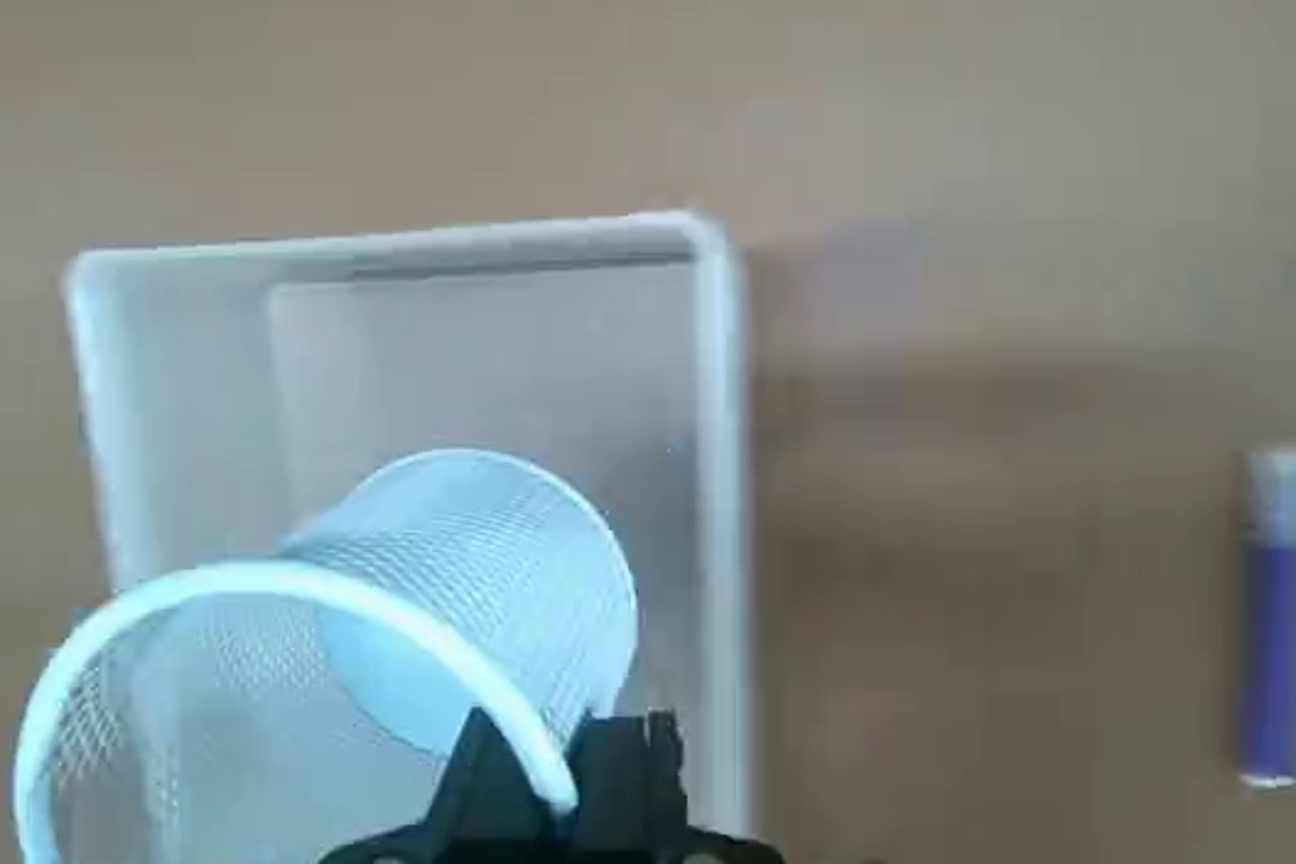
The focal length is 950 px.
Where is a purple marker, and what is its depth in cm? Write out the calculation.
Position in the image: (1280, 470)
Edge pixels: (1277, 787), (1283, 445)
Size in pixels = √((1283 − 1277)² + (787 − 445)²) = 342 px
True size ≈ 13.2 cm
Depth = focal length × true size / size in pixels = 950 × 13.2 / 342 = 36.7 cm
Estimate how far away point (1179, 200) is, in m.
0.339
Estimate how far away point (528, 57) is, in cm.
38.7
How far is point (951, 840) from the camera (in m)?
0.405
